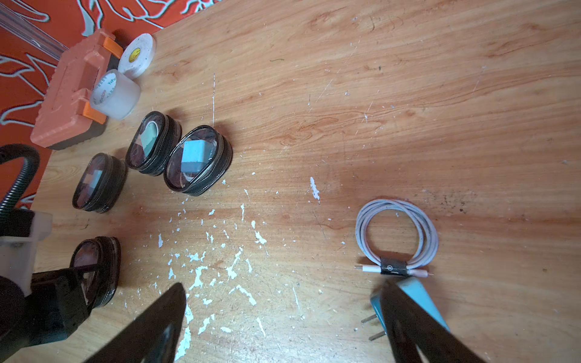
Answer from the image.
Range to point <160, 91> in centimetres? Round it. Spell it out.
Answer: Forty-four centimetres
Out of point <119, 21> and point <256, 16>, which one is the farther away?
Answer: Point <119, 21>
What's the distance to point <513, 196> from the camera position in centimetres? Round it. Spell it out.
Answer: Eighteen centimetres
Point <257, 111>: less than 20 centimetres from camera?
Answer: No
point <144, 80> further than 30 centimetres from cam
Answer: Yes
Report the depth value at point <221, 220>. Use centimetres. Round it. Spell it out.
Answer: Twenty-nine centimetres
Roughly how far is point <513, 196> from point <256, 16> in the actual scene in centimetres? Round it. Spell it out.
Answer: Forty-five centimetres
